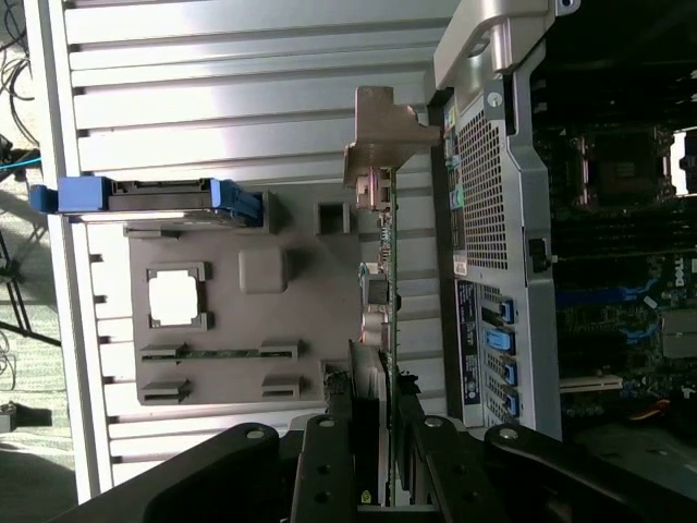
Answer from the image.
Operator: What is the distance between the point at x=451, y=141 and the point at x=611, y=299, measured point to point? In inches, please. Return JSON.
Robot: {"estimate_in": 8.3}
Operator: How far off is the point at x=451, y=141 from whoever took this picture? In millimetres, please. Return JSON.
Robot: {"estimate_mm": 377}
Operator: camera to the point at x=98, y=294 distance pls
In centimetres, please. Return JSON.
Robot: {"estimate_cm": 41.6}
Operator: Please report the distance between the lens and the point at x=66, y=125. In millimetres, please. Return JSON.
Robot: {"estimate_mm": 408}
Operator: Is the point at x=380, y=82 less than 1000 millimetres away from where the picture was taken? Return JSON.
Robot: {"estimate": true}
